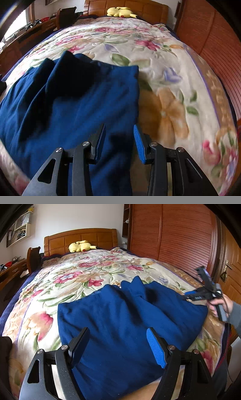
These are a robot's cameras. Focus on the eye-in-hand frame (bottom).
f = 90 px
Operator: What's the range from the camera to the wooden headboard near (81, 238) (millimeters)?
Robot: It's roughly 1231 millimeters from the lens.
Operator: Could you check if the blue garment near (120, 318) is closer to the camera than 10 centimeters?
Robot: No
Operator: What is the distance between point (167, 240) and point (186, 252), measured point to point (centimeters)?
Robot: Just about 28.3 centimeters.
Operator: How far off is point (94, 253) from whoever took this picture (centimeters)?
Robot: I'd estimate 119.6 centimeters.
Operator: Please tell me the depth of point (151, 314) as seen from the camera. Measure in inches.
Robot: It's roughly 9.8 inches from the lens.
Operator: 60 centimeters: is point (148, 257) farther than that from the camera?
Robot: Yes
